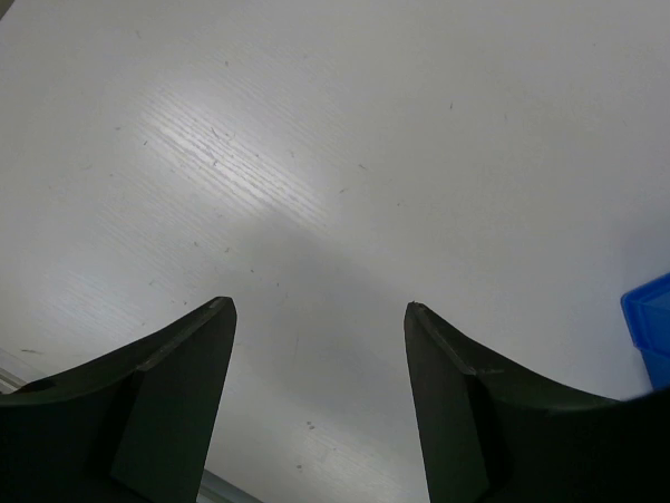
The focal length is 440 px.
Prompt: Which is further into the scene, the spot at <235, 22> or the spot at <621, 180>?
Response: The spot at <621, 180>.

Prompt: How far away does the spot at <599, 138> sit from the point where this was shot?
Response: 40.5 cm.

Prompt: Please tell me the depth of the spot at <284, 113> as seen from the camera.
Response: 36.6 cm.

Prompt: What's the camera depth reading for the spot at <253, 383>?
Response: 38.0 cm.

